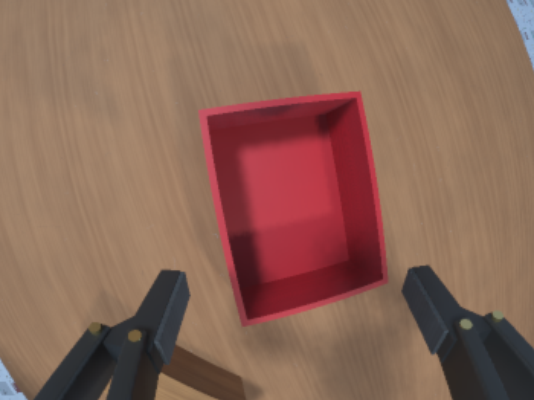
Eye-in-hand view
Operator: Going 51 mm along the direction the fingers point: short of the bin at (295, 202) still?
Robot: yes
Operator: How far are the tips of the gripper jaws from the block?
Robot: approx. 146 mm
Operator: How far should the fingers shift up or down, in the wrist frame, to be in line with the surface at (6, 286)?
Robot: down: 76 mm
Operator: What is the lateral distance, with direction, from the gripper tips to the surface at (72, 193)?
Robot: left: 171 mm
